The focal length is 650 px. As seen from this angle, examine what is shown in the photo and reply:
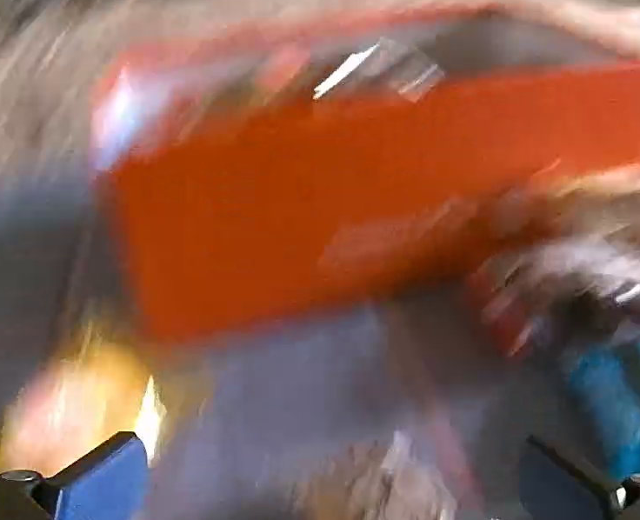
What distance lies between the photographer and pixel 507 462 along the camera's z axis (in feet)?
0.745

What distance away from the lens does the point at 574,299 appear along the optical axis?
26.0 cm

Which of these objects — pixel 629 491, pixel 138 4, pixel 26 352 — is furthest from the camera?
pixel 138 4

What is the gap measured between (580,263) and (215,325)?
0.560 ft

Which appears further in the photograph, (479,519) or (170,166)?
(170,166)

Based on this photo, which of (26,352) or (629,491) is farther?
(26,352)

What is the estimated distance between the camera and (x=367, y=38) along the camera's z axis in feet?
1.375

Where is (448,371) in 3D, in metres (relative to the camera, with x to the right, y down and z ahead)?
(0.055, 0.048, 0.272)

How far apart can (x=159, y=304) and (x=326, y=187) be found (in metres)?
0.092

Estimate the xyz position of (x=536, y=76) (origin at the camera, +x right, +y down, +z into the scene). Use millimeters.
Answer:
(98, -84, 277)

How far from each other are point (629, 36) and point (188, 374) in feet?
3.298

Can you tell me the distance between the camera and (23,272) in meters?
0.374

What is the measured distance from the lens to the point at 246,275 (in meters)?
0.292

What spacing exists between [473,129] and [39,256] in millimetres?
276

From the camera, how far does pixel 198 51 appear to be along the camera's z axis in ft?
1.305

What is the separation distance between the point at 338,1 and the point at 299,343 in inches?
31.55

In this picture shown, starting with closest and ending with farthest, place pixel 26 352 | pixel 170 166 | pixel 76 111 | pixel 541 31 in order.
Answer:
pixel 170 166 < pixel 26 352 < pixel 541 31 < pixel 76 111

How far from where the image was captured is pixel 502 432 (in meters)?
0.240

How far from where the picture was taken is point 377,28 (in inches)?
16.42

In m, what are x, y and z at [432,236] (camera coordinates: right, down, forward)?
(0.054, -0.012, 0.307)

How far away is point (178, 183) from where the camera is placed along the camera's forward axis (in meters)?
0.261

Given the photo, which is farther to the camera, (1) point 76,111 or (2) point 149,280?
(1) point 76,111

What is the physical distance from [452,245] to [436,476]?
0.124 m
